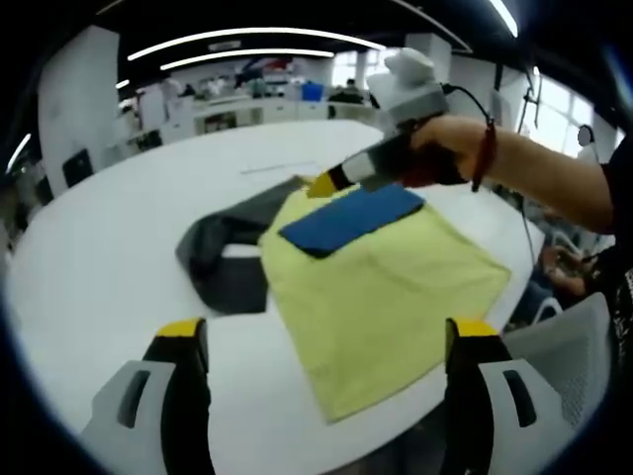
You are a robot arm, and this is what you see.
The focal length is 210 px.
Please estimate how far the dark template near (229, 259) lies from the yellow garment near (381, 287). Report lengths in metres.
0.207 metres

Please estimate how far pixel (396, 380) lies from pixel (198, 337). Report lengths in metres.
0.184 metres

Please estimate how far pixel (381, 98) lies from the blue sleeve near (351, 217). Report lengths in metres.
0.223 metres

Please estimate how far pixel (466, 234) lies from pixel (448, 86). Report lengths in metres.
0.301 metres

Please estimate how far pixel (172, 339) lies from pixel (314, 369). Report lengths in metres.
0.146 metres

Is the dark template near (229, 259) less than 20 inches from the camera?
yes

